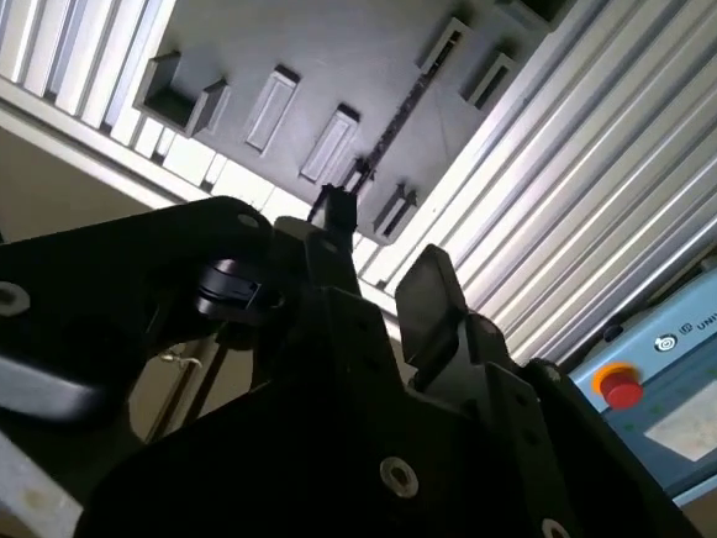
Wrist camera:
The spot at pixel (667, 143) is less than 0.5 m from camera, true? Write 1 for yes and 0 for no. 1
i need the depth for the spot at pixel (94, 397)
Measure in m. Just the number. 0.063
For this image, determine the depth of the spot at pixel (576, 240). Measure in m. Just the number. 0.378
